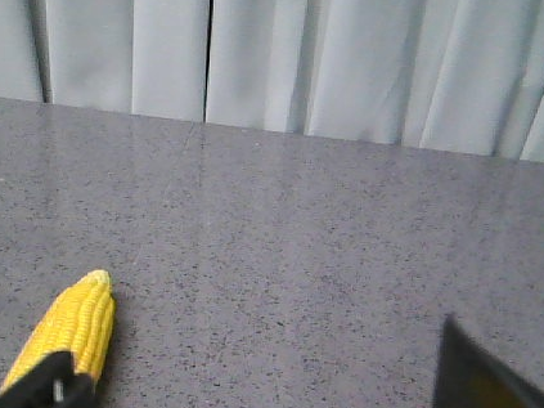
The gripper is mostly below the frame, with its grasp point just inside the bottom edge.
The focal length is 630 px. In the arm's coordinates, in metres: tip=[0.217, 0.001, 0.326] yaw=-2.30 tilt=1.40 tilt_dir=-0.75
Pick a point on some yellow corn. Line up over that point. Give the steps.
Yellow corn: at (76, 324)
Going straight down, the gripper lands: below the picture
Gap right in the picture ≈ -0.100 m
Gap up in the picture ≈ 0.219 m
Picture right, in the arm's axes = (cos(yaw), sin(yaw)) = (cos(-2.30), sin(-2.30)) = (-0.666, -0.746)
Picture up, in the arm's axes = (-sin(yaw), cos(yaw)) = (0.746, -0.666)
Move = gap right * picture right + gap up * picture up = -0.100 * (-0.666, -0.746) + 0.219 * (0.746, -0.666) = (0.230, -0.071) m
Goal = tip + move = (0.217, 0.001) + (0.230, -0.071) = (0.447, -0.070) m
Length of the move = sqrt(0.230^2 + (-0.071)^2) = 0.241 m
Lined up before moving (within 0.02 m)? 0.241 >= 0.02, so no
